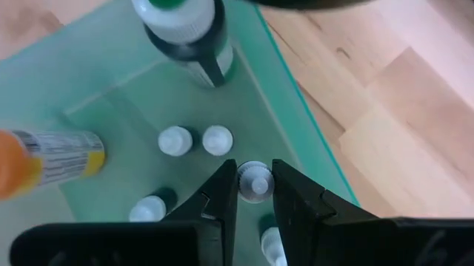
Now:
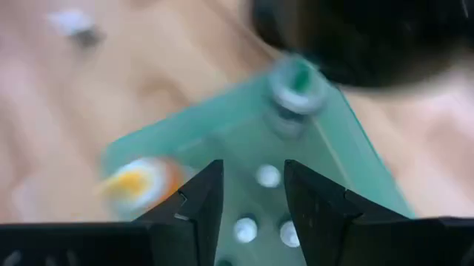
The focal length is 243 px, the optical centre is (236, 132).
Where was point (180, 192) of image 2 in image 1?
on the gripper
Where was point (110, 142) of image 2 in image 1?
out of view
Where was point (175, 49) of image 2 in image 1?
out of view
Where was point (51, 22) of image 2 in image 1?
out of view
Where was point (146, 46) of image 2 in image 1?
out of view
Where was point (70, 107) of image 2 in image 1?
out of view
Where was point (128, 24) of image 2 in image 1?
out of view
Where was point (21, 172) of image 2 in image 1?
out of view
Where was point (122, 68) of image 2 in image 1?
out of view
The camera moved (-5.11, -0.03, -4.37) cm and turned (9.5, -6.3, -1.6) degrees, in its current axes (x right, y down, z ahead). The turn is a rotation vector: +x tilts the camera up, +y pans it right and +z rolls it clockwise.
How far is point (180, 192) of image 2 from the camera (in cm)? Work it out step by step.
Match in image 1: it moves with the camera, so can't triangulate
Depth by eye ≈ 7.5 cm
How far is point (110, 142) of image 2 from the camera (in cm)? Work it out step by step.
Match in image 1: out of view, so can't triangulate
Depth by eye ≈ 25.3 cm
